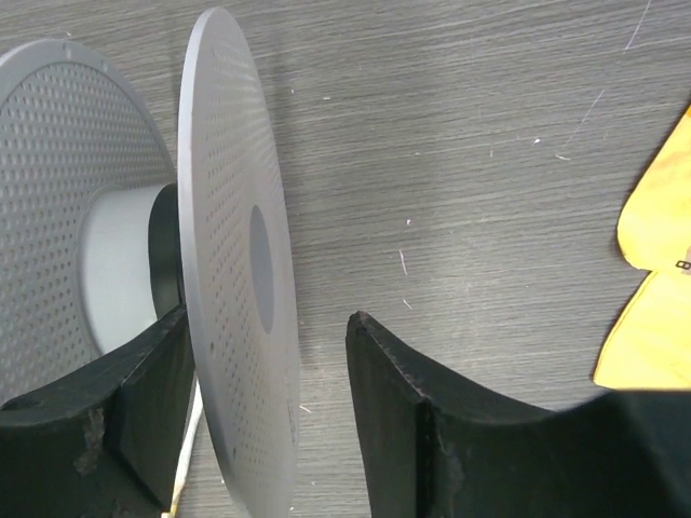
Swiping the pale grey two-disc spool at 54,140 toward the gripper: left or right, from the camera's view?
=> right
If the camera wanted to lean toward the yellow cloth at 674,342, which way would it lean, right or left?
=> right
